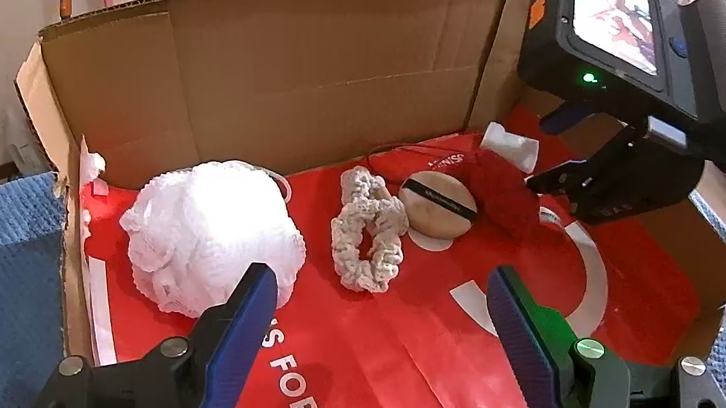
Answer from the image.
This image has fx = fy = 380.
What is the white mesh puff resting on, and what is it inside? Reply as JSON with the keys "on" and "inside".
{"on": "red lining", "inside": "cardboard box"}

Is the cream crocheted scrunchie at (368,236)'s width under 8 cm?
yes

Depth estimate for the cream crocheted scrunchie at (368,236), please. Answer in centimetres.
Roughly 22 cm from the viewpoint.

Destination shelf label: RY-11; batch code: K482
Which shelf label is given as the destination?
The destination shelf label is RY-11.

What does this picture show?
Two grippers are at an open cardboard box with a red lining, which holds a few soft items and a round item with a dark band.

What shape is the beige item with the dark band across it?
It is round.

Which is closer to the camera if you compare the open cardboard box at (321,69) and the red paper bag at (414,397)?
The red paper bag is nearer the lens.

